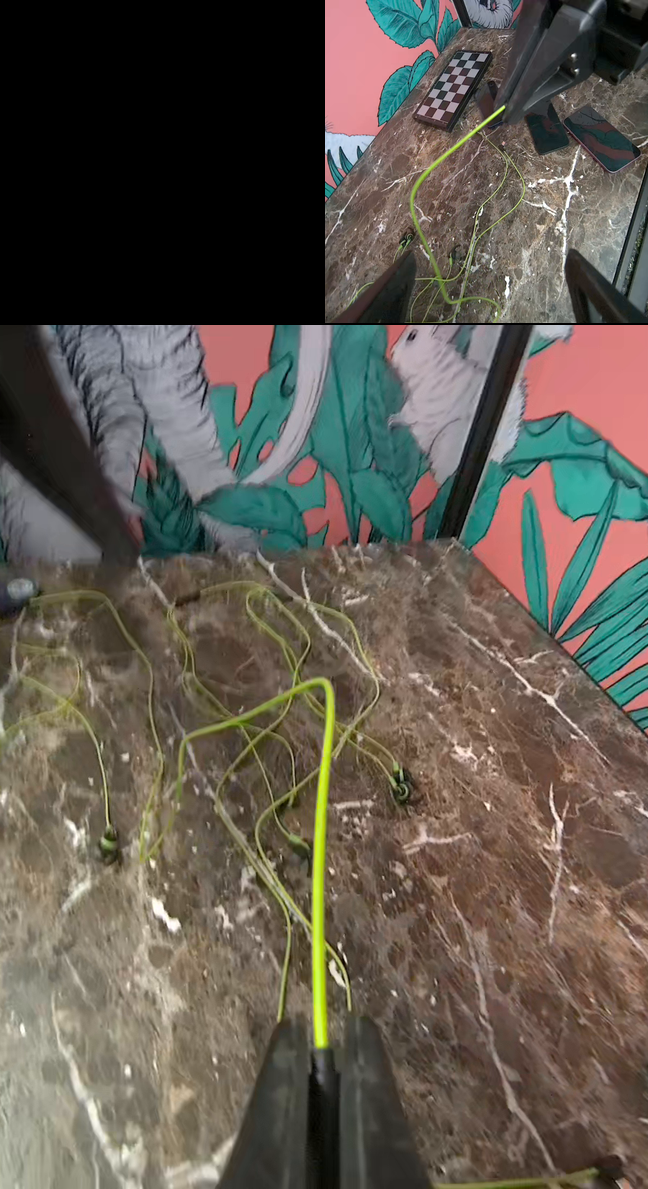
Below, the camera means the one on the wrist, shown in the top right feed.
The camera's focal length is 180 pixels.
The small loose plug seen at (x=503, y=144) is located 352 millimetres from the end effector's fingertips.
